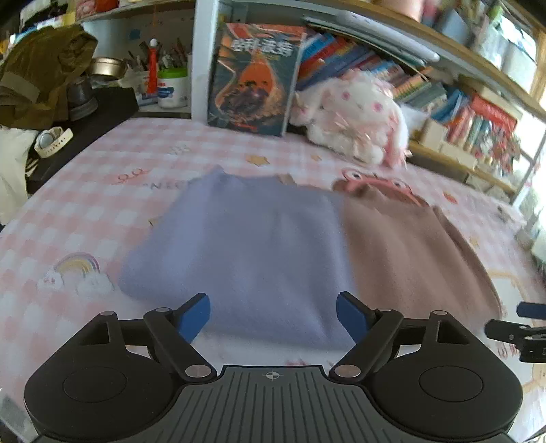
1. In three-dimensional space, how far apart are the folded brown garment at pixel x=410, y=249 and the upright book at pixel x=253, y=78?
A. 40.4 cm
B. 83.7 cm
A
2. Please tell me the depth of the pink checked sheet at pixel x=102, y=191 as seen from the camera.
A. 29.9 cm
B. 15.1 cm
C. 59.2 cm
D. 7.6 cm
A
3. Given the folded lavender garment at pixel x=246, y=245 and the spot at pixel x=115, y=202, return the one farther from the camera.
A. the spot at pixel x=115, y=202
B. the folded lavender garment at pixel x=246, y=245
A
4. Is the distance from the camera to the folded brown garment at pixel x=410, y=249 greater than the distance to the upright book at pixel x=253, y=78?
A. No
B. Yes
A
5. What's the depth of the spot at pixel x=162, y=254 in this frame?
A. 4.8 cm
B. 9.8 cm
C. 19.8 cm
C
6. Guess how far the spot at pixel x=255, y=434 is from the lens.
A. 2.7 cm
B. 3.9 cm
B
